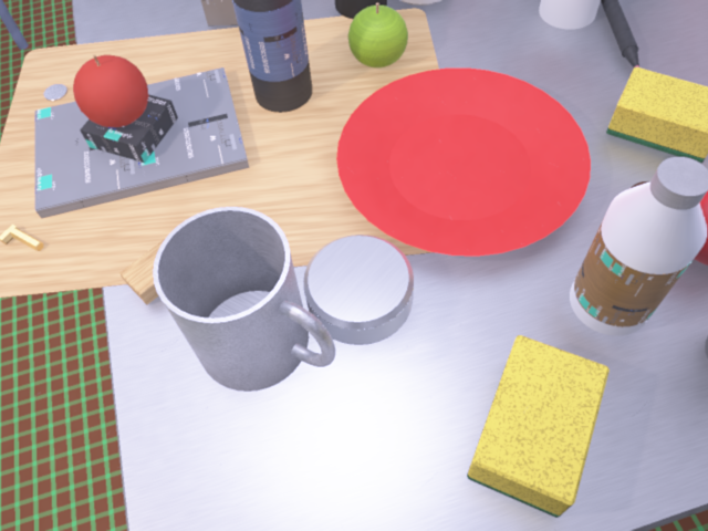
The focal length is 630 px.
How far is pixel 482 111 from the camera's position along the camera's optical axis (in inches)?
23.99

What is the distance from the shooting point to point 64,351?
4.237 ft

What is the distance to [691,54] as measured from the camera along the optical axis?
0.65m

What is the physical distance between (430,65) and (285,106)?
15.9 centimetres

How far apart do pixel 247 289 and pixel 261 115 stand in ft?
0.68

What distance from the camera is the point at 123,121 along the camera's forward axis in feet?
1.82

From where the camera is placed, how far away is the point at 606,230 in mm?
418

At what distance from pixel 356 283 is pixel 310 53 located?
0.32 metres

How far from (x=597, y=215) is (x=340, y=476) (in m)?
0.31

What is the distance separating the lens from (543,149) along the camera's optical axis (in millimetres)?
576

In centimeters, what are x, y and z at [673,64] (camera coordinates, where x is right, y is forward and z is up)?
(32.1, 64.1, 20.2)

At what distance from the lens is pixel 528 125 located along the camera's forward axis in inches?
23.33

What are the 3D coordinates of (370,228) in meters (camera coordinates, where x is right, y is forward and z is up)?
(0.014, 0.549, 0.032)

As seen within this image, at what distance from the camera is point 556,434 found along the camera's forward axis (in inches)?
15.96

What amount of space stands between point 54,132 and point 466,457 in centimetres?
48.9

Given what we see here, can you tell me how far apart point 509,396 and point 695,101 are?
33.4cm

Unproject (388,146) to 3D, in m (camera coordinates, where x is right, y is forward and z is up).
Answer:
(0.033, 0.592, 0.111)

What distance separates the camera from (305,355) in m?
0.45
